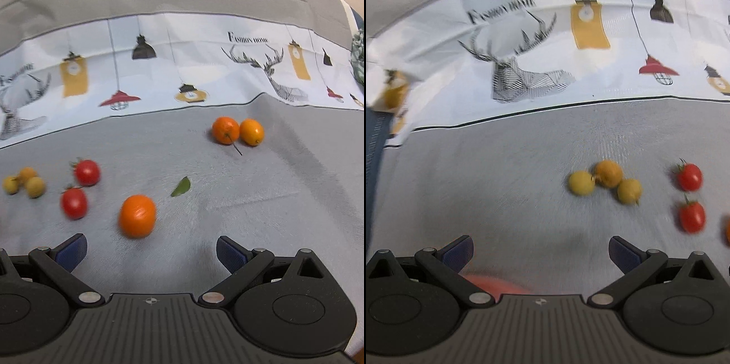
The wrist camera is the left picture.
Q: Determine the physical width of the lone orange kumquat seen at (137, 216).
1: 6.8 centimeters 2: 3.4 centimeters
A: 2: 3.4 centimeters
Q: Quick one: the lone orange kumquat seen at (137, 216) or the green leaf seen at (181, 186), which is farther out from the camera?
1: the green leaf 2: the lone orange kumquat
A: 1: the green leaf
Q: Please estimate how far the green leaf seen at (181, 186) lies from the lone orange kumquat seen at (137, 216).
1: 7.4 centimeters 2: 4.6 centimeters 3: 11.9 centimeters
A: 1: 7.4 centimeters
